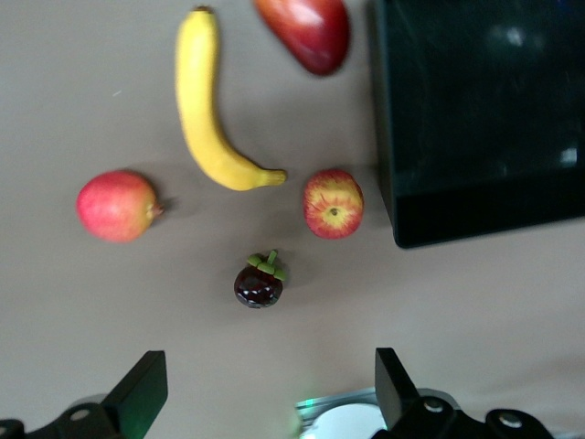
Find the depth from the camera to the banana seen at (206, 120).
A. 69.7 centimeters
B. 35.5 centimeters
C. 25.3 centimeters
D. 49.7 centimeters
B
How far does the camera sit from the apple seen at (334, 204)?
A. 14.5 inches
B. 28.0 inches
A
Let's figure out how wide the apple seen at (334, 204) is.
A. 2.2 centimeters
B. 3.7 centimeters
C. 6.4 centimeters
C
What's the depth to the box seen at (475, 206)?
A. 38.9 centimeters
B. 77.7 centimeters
A
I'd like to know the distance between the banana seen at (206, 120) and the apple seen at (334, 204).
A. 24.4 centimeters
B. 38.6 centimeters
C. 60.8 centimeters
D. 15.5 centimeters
D
